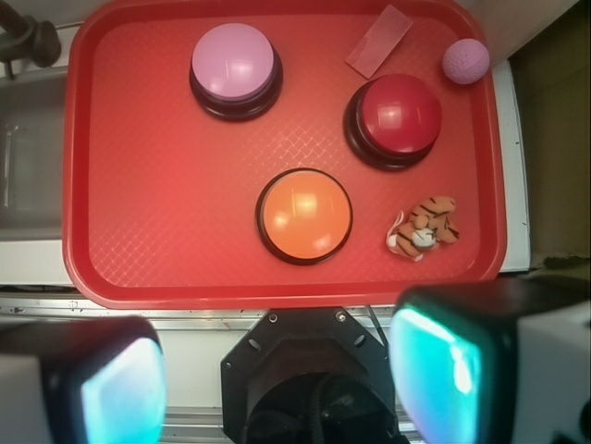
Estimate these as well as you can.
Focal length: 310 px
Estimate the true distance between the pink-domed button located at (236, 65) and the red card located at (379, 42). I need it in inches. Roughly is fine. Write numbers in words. six inches
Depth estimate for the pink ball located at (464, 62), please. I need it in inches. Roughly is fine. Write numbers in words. eleven inches
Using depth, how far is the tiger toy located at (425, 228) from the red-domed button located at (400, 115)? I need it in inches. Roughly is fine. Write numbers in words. four inches
